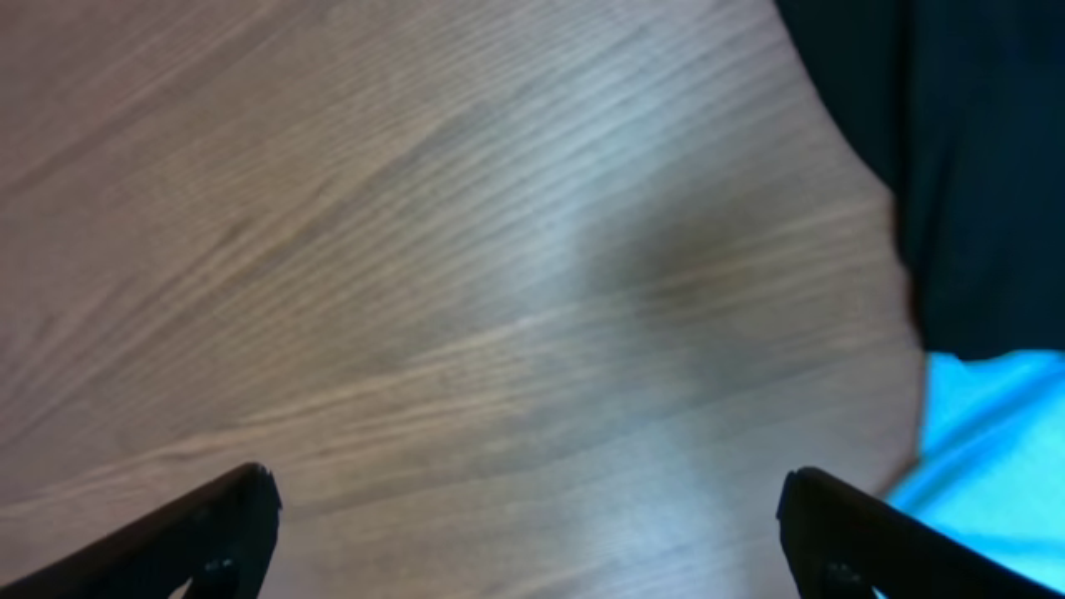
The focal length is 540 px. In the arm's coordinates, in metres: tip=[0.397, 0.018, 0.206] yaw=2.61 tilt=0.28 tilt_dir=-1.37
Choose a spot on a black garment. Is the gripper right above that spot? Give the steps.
Black garment: pixel (937, 72)
Going straight down, the gripper lands at: (603, 277)
Offset right in the image ≈ 0.139 m
Offset up in the image ≈ 0.099 m
Image right, in the arm's axes = (cos(yaw), sin(yaw)) = (cos(2.61), sin(2.61)) = (-0.862, 0.507)
Image up, in the arm's axes = (-sin(yaw), cos(yaw)) = (-0.507, -0.862)
Move = offset right × image right + offset up × image up = 0.139 × (-0.862, 0.507) + 0.099 × (-0.507, -0.862) = (-0.170, -0.015) m
Target = tip + move = (0.397, 0.018) + (-0.170, -0.015) = (0.227, 0.003) m
Length of the move = √((-0.170)² + (-0.015)²) = 0.171 m
Lined up (within 0.02 m)? 0.171 ≥ 0.02, so no
